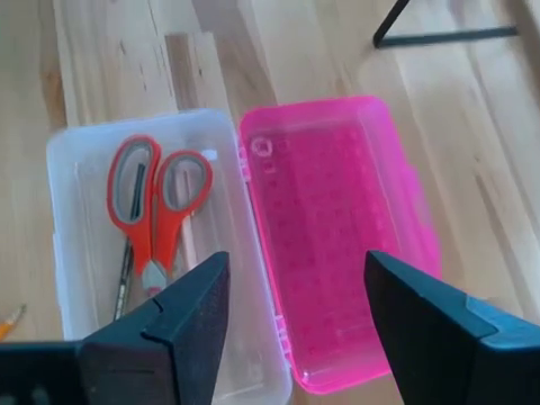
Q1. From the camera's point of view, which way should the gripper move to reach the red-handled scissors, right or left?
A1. left

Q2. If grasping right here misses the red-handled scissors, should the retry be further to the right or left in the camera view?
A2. left

